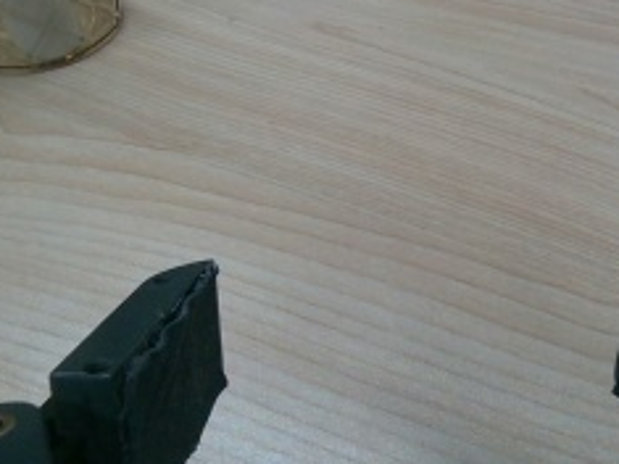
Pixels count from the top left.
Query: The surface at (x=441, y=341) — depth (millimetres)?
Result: Roughly 153 mm
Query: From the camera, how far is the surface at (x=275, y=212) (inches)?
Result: Roughly 7.3 in
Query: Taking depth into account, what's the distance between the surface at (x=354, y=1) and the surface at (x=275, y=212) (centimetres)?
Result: Roughly 13.1 cm
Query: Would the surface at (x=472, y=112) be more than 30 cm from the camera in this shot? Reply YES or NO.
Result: NO
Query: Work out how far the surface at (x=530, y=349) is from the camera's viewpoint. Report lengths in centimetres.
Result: Roughly 14.9 cm
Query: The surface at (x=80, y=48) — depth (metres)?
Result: Roughly 0.243 m
